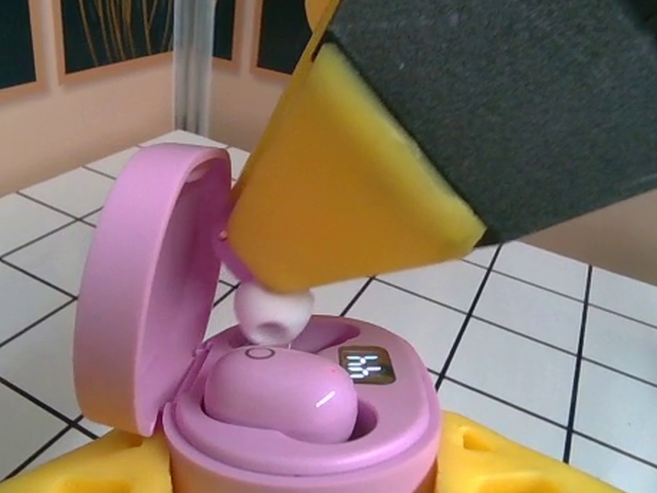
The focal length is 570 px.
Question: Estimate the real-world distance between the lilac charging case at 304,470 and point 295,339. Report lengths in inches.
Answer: 1.5 inches

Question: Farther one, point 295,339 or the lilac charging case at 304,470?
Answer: point 295,339

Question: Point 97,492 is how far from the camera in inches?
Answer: 2.6 inches

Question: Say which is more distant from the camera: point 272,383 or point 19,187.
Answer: point 19,187

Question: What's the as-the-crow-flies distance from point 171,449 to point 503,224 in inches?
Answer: 2.0 inches

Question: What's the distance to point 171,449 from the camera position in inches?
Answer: 2.8 inches

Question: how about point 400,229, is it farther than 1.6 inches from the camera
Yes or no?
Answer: yes

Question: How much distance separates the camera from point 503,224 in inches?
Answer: 3.0 inches

